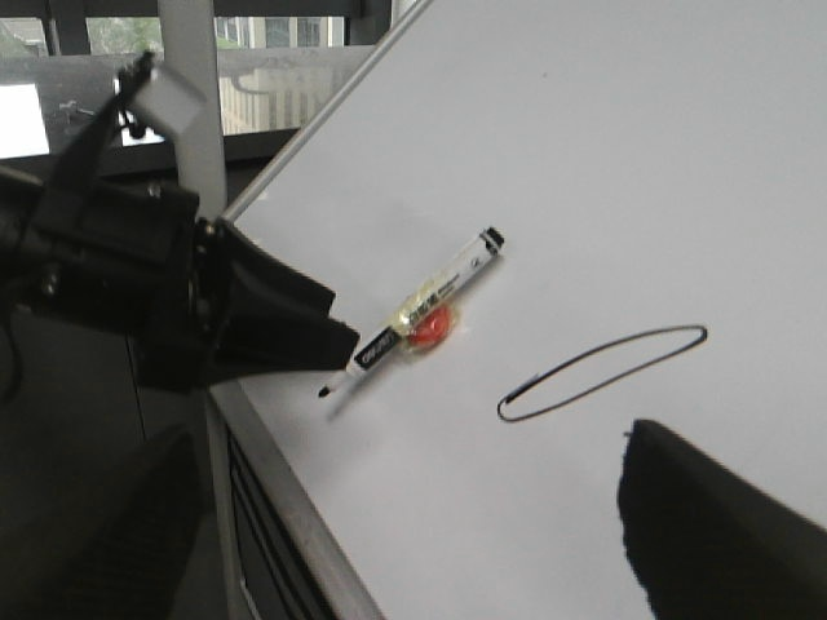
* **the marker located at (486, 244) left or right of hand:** Right
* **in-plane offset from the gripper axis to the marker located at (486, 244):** Right 4 cm, down 3 cm
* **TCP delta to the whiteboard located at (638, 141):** Right 13 cm, up 3 cm, forward 27 cm
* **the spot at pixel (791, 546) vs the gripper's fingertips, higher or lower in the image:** Lower
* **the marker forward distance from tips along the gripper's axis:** 24 cm
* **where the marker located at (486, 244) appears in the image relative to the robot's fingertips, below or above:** Above
